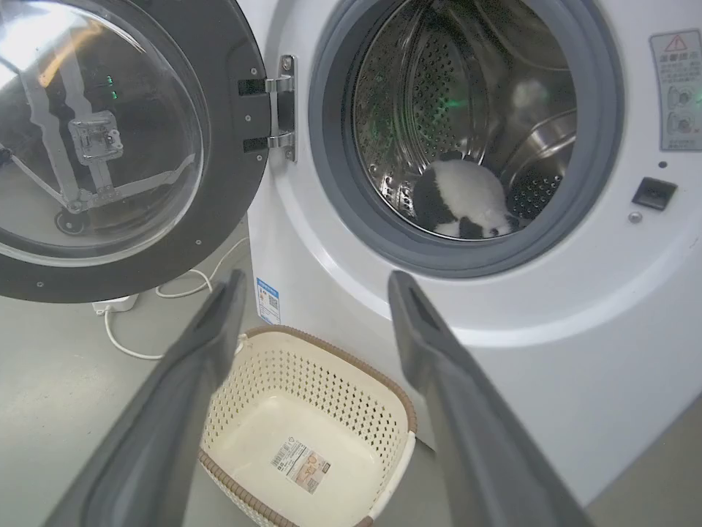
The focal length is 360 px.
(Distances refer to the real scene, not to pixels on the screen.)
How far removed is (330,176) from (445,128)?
0.36 meters

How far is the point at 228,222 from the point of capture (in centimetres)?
51.3

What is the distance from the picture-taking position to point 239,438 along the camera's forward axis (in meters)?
0.58

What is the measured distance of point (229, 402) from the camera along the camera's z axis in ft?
1.89

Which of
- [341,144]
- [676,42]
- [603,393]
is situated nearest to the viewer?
[676,42]

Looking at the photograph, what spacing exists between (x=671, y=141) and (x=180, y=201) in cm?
45.1

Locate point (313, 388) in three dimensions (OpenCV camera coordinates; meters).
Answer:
(-0.067, 0.218, 0.621)

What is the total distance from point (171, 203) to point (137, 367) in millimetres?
454

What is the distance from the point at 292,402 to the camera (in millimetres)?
640

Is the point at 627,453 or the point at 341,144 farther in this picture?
the point at 341,144

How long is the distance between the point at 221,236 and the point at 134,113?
21.2 centimetres

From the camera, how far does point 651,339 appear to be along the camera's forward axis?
1.044ft

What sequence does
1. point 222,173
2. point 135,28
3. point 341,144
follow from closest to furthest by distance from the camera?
point 135,28, point 222,173, point 341,144

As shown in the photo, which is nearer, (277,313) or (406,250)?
(406,250)

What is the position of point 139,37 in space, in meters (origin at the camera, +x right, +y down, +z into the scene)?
(-0.204, -0.220, 0.316)

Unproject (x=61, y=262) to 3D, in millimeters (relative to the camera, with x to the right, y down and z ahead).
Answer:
(-327, -1, 363)

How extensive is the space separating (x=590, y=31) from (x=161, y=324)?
859 millimetres

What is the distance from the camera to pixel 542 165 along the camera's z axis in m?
0.67

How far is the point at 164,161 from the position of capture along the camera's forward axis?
1.263 feet

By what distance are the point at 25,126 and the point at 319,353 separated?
47.7 cm

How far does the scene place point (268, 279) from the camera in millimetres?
683

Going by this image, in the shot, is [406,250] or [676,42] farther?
[406,250]

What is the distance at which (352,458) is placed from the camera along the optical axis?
0.57 metres
